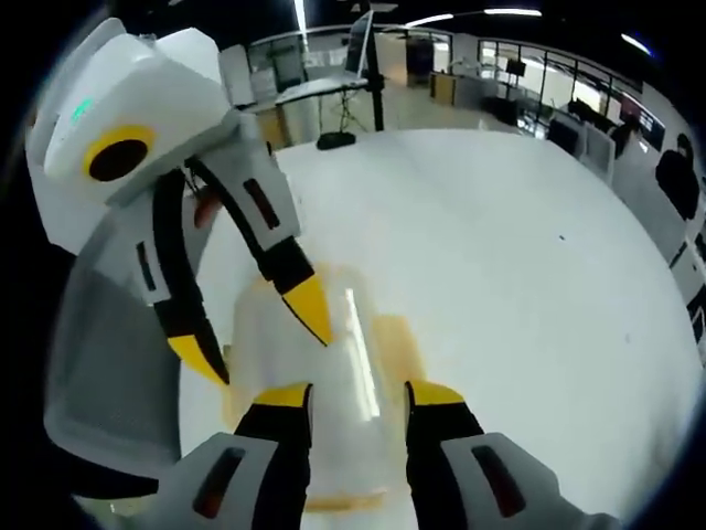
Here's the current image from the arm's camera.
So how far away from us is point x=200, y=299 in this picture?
11.0cm.

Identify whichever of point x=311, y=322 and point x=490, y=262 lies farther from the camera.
Point x=490, y=262.

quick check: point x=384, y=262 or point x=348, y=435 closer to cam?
Point x=348, y=435.

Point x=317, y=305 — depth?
12.0cm.

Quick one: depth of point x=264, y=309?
24.9cm.

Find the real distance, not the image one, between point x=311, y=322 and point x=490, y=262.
24.2cm.

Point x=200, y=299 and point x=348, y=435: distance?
15.9cm.

